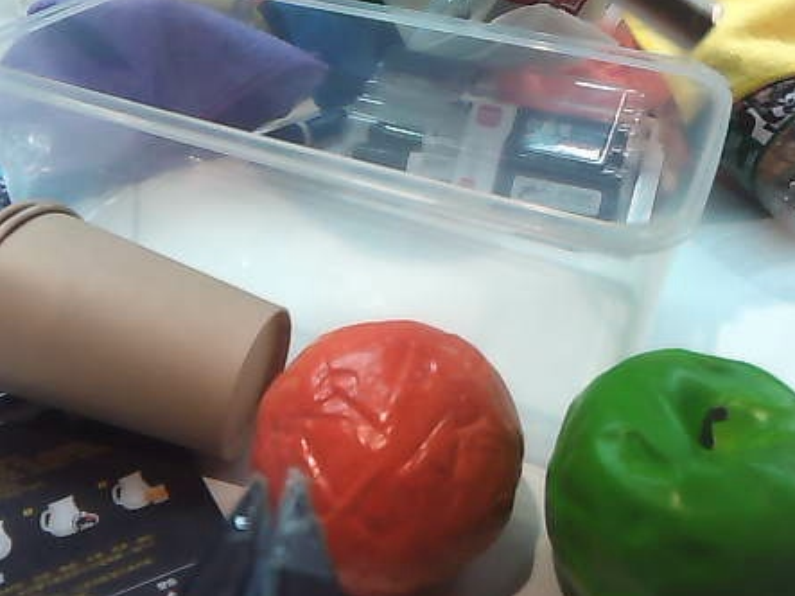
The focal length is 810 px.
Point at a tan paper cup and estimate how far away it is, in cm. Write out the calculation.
Location: (61, 315)
Endpoints: (74, 412), (149, 251)
Span in pixels = √((149 − 74)² + (412 − 251)²) = 178 px
Physical span ≈ 5.8 cm
Depth = focal length × physical span ÷ span in pixels = 810 × 5.8 ÷ 178 = 26.4 cm
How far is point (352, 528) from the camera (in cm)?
20.5
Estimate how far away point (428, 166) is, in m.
0.431
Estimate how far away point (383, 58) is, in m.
0.418
